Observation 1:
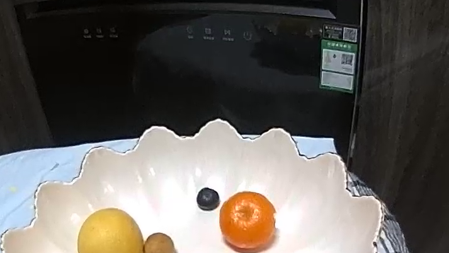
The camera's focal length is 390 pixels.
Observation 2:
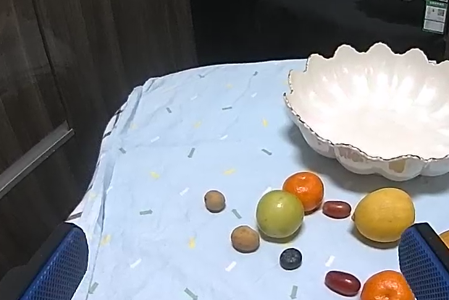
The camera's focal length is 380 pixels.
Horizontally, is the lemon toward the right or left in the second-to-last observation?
Left
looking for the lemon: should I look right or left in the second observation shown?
Right
